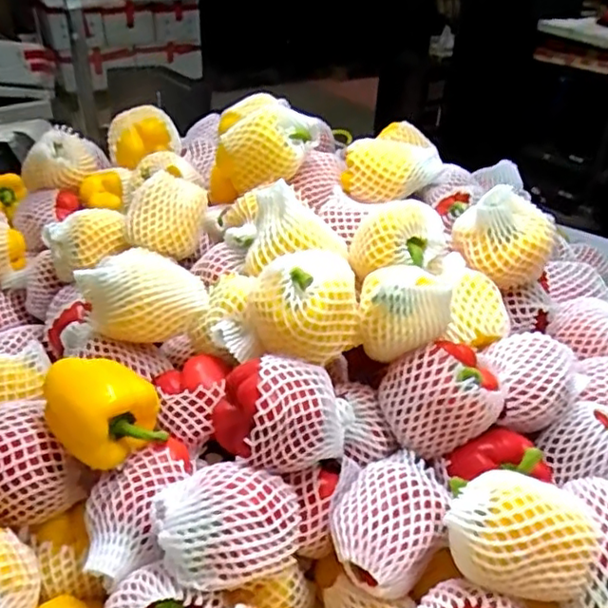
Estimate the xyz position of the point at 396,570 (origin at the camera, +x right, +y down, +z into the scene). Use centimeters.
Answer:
(7.4, 21.4, 50.3)

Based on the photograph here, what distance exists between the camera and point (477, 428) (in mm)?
561

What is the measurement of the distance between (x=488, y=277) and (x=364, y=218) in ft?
0.488

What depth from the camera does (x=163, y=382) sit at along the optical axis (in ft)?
2.018

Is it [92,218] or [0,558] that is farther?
[92,218]

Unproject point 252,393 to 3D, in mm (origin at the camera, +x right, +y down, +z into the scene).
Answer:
(-43, 75, 521)

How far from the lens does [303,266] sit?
56.7cm

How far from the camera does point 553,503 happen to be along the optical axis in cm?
46.7

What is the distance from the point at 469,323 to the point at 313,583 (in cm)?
29.3

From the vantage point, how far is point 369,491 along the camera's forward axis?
1.766 feet

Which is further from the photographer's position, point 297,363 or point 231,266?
point 231,266

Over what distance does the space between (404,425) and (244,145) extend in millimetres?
376

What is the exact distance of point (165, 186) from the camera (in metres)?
0.727

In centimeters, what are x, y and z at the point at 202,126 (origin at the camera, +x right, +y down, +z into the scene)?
(-17.0, -29.8, 105.2)

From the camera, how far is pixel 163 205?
2.377 feet

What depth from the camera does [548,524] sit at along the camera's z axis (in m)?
0.458

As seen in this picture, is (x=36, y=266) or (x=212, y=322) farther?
(x=36, y=266)

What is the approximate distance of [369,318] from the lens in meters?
0.565

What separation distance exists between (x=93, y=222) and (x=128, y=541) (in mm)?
389

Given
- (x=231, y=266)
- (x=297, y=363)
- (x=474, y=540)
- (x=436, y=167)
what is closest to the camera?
(x=474, y=540)

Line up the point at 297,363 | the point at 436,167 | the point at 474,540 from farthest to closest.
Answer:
the point at 436,167 > the point at 297,363 > the point at 474,540

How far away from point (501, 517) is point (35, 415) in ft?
1.346

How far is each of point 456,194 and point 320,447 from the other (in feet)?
1.722
